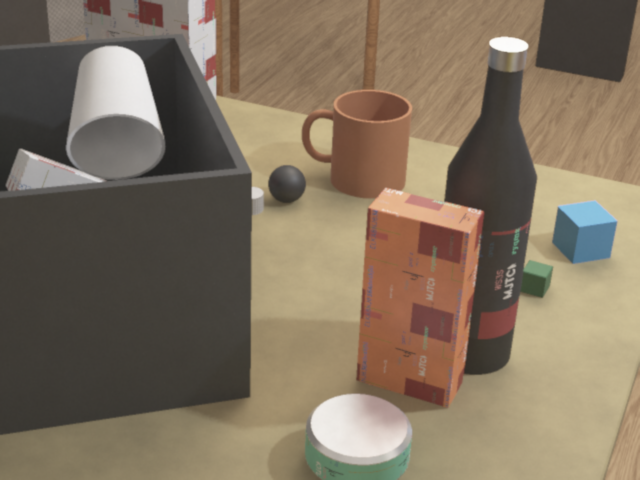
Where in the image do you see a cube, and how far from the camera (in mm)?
(584,232), 1189 mm

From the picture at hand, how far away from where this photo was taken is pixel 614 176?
2935 mm

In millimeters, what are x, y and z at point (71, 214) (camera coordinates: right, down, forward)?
(-186, -19, 860)

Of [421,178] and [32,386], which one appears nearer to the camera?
[32,386]

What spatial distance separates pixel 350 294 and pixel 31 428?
0.346 meters

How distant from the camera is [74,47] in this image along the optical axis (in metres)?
1.097

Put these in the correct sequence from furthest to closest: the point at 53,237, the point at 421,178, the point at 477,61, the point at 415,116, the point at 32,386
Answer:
the point at 477,61, the point at 415,116, the point at 421,178, the point at 32,386, the point at 53,237

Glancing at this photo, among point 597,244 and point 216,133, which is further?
point 597,244

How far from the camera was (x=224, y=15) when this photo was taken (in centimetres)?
383.5

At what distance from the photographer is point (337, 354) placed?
105.6 centimetres

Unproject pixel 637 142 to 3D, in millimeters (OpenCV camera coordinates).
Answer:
(860, -264, 3112)

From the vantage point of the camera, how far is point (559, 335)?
1.095 metres

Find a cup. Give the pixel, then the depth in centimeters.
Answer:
(114, 137), 106.9 centimeters

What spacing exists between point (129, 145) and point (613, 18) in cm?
259.8

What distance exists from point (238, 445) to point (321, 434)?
0.260 feet

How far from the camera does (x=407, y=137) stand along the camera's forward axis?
4.269 ft

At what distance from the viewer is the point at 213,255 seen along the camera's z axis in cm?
91.3

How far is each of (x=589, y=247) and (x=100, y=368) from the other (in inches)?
21.26

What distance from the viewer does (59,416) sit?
0.951 meters
